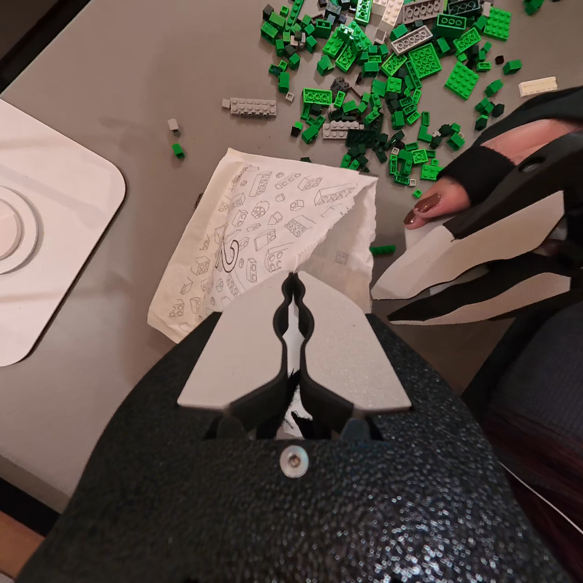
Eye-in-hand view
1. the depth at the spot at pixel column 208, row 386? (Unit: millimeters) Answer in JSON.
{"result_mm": 68}
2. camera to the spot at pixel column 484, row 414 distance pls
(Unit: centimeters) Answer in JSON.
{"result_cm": 26.7}
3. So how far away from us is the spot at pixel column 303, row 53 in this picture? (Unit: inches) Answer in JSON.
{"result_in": 10.6}
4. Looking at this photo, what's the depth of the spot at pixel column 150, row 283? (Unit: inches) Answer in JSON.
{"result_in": 10.0}
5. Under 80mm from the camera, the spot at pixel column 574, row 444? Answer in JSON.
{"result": false}
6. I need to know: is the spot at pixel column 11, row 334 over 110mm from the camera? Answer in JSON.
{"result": true}
